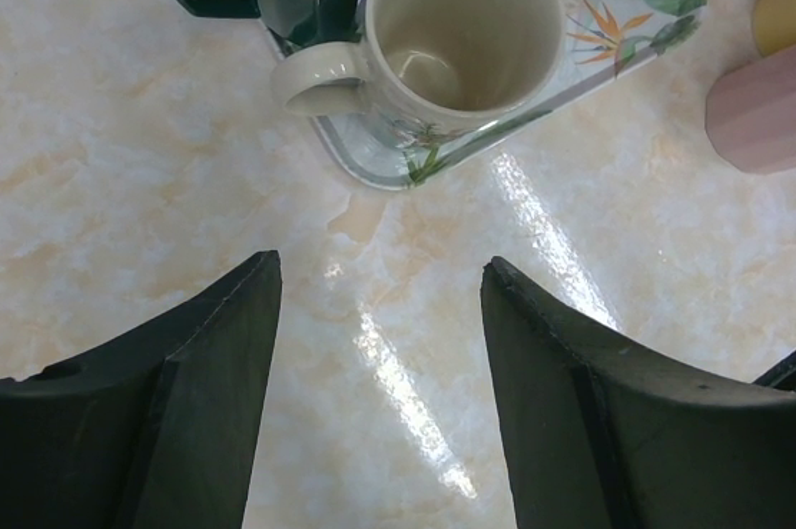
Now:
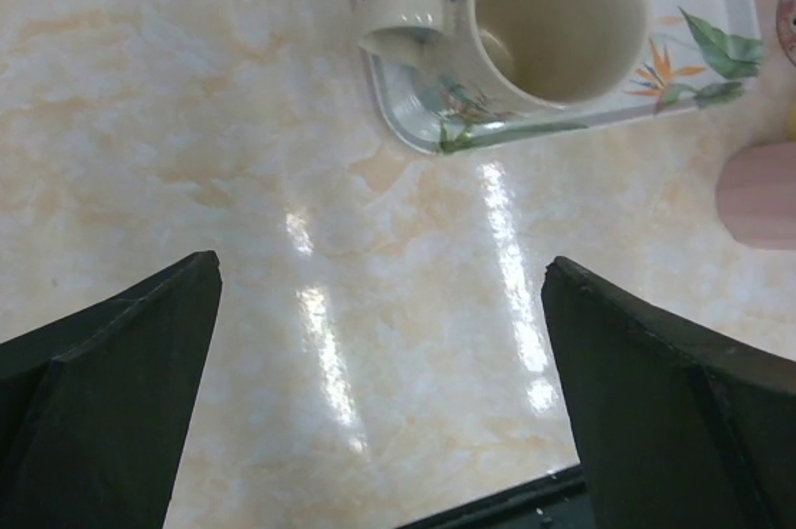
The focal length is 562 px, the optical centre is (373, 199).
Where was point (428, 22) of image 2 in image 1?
[342, 72]
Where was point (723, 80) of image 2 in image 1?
[674, 19]
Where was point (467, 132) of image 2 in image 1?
[434, 154]
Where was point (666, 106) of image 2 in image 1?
[625, 64]
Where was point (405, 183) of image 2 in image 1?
[388, 225]
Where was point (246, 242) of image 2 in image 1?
hidden
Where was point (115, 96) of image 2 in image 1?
[81, 232]
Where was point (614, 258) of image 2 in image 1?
[624, 230]
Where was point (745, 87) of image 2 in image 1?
[699, 19]
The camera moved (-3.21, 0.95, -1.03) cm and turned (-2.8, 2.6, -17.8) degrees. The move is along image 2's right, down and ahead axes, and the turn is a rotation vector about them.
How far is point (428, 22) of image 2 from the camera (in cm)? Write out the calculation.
In image 1: (342, 72)
Lens distortion: small
Corrected for the turn = (342, 72) rotated by (2.8, -2.6, 17.8) degrees = (361, 36)
Parallax in x = 361 − 428 = -67 px
Pixels from centre = 361 − 373 = -12 px
Depth = (focal length × move right − pixels from centre × move ahead) ÷ parallax = (562 × (-3.21) − (-12) × (-1.03)) ÷ (-67) = (-1804.02 − 12.36) ÷ (-67) = -1816.38 ÷ (-67) = 27.1 cm
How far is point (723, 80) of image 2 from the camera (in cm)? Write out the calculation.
In image 1: (674, 19)
Lens distortion: small
Corrected for the turn = (674, 19) rotated by (2.8, -2.6, 17.8) degrees = (690, 90)
Parallax in x = 690 − 723 = -33 px
Pixels from centre = 690 − 373 = 317 px
Depth = (focal length × move right − pixels from centre × move ahead) ÷ parallax = (562 × (-3.21) − 317 × (-1.03)) ÷ (-33) = (-1804.02 − (-326.51)) ÷ (-33) = -1477.51 ÷ (-33) = 44.8 cm
